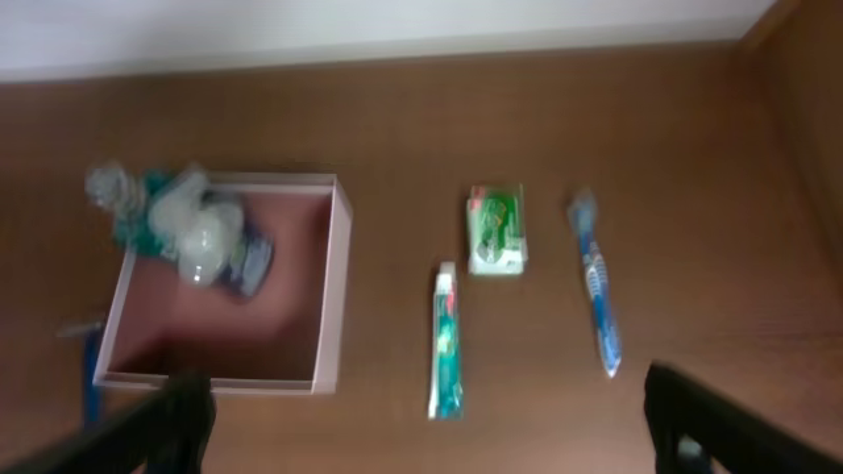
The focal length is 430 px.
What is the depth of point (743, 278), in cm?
47.4
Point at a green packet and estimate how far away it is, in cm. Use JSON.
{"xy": [495, 203], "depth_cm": 48.0}
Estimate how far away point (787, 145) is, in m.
0.530
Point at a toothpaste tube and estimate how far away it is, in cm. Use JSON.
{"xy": [445, 375], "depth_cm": 43.1}
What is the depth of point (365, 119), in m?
0.555
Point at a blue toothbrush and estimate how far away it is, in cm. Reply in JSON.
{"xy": [584, 206], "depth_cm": 48.6}
